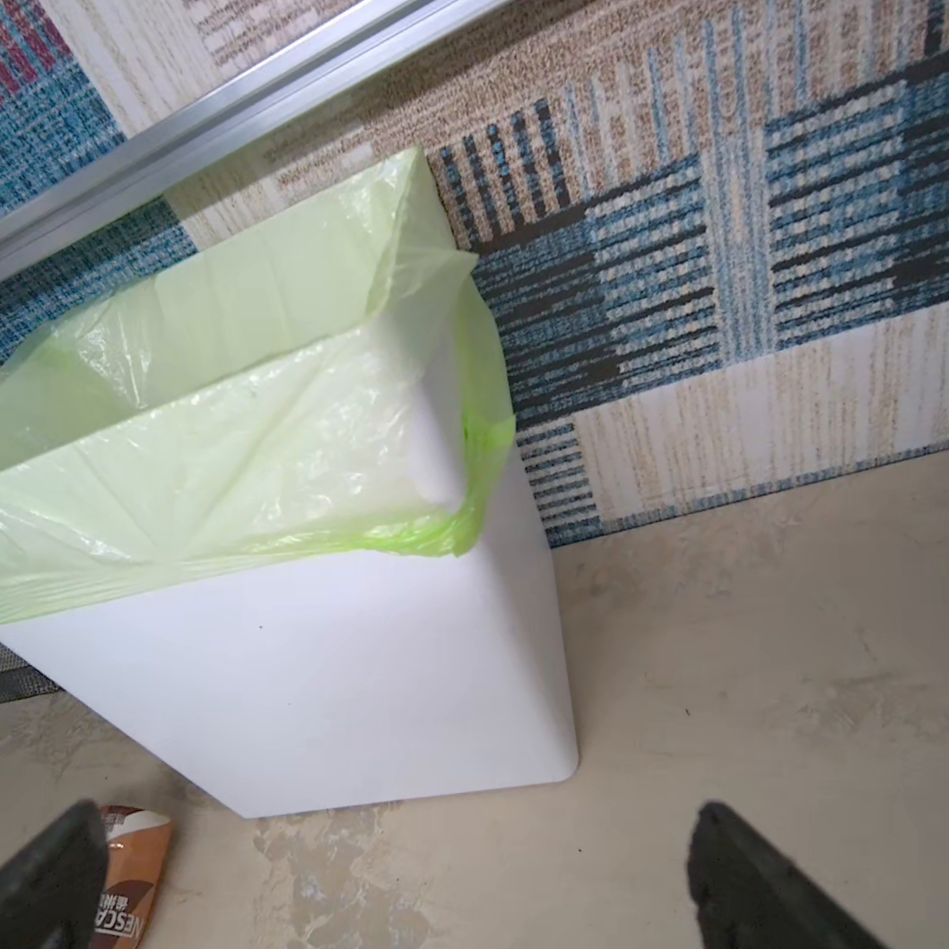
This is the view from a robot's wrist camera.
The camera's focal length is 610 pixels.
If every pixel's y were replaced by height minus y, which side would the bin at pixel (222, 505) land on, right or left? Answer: Left
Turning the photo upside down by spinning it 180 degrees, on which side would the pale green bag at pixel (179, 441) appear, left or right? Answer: Right
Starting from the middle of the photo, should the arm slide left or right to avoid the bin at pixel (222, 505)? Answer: Right
